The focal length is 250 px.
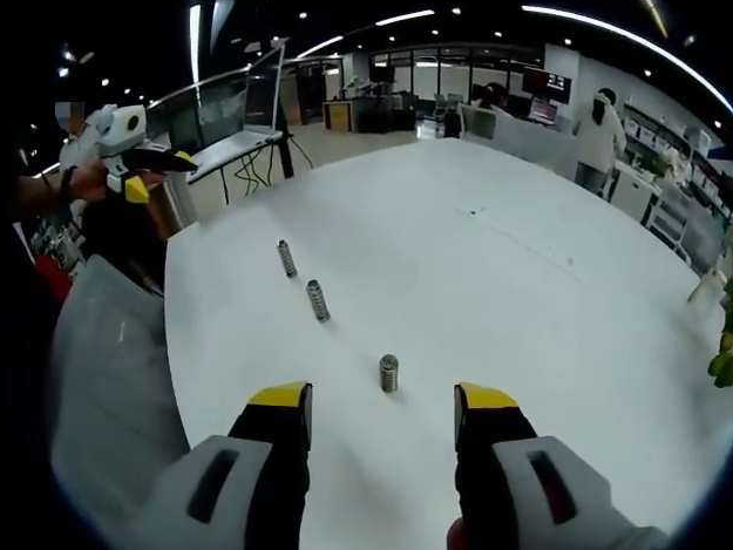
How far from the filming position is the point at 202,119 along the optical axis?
394.8 cm

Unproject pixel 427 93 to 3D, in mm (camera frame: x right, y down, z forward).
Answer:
(1320, -4129, 4399)

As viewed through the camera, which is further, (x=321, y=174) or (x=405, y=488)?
(x=321, y=174)

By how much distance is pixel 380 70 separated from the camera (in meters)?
3.72

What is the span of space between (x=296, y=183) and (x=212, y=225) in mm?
254

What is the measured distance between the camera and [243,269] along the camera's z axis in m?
0.38

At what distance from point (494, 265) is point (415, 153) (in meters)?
0.61

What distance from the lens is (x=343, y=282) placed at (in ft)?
1.11

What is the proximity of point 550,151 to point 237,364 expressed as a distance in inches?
53.89

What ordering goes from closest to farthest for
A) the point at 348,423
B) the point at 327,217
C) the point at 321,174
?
the point at 348,423 → the point at 327,217 → the point at 321,174

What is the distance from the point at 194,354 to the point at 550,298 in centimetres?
49.7

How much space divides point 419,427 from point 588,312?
29.7 cm

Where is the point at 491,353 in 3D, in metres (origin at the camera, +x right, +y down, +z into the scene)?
(0.137, 0.086, 0.239)

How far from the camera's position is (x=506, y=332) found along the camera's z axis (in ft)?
0.84

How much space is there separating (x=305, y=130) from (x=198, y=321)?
5.76m

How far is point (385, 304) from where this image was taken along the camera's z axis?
0.30m

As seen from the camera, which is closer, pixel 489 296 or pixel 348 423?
pixel 348 423

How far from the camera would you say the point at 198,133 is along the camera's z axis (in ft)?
13.41

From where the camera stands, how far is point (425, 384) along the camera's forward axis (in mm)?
224

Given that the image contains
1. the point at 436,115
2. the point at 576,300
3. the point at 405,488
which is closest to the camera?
the point at 405,488

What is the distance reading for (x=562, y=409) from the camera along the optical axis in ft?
0.56

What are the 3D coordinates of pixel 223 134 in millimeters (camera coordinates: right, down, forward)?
(-3363, -3273, 4398)

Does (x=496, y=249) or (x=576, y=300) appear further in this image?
(x=496, y=249)
